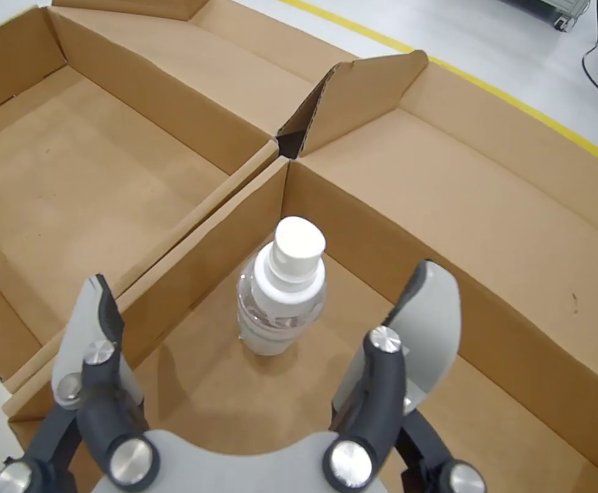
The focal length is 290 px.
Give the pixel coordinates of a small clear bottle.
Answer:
[280,312]

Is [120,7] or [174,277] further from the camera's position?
[120,7]

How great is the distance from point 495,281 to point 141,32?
0.381 metres

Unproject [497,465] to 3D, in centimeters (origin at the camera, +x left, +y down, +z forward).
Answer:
(-13.0, 14.3, 19.1)

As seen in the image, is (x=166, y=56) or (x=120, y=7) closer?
(x=166, y=56)

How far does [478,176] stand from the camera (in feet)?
0.922

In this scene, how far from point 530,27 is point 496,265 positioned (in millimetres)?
2812

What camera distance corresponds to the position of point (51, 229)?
217mm

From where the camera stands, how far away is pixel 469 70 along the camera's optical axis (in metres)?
1.620

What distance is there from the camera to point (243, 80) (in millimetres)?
267

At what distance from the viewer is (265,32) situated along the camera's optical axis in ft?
1.299

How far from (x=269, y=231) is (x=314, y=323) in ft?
0.273

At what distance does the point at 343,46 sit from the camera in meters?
1.542

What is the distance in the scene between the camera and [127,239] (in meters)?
0.223

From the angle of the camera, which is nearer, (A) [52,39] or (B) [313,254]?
(B) [313,254]

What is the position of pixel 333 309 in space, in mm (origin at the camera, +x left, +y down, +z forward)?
(-24, 47, 222)

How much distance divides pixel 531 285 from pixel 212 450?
8.67 inches

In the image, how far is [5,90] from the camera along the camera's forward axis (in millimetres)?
270
